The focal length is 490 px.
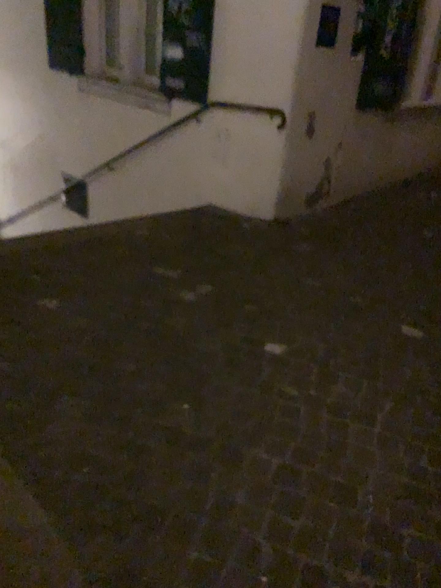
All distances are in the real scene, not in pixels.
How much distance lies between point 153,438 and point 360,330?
51.6 inches

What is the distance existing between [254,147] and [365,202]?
147 cm

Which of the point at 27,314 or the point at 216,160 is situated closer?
the point at 27,314

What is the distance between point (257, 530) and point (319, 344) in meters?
1.12

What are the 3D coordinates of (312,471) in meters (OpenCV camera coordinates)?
(0.32, 0.63, 1.69)

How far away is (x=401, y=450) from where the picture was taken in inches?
72.0

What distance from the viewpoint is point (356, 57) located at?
4164mm

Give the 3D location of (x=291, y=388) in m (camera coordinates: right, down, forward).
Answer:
(0.31, 0.43, 2.10)

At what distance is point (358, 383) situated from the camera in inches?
85.6

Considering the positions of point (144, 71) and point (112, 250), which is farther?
point (144, 71)

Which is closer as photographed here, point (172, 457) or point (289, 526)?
point (289, 526)

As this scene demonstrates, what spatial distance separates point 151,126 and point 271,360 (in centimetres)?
343

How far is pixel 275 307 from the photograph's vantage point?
8.95ft

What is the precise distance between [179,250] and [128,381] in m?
1.50

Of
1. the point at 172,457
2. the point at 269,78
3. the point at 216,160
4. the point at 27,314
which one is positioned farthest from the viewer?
the point at 216,160

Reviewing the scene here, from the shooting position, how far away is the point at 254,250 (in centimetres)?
349

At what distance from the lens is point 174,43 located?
4250 millimetres

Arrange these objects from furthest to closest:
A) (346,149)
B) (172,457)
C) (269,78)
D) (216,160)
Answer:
(346,149), (216,160), (269,78), (172,457)

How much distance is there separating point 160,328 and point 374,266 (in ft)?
5.62

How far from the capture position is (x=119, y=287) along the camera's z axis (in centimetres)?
283

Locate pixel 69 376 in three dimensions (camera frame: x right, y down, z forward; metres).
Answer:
(-0.63, 0.37, 2.06)

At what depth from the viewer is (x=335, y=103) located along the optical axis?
4.24 m

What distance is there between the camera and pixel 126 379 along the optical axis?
2.07 meters
